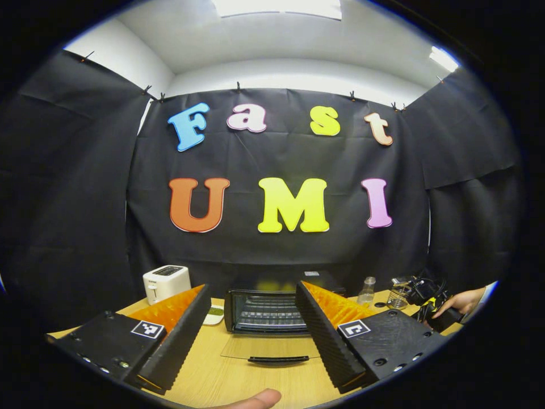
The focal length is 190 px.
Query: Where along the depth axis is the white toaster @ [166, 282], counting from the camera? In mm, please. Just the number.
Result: 466
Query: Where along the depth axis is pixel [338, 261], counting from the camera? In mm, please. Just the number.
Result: 779
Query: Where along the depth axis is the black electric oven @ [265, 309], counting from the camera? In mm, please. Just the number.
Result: 511
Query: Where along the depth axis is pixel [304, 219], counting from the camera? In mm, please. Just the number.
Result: 829
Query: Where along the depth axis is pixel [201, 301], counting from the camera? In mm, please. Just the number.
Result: 110
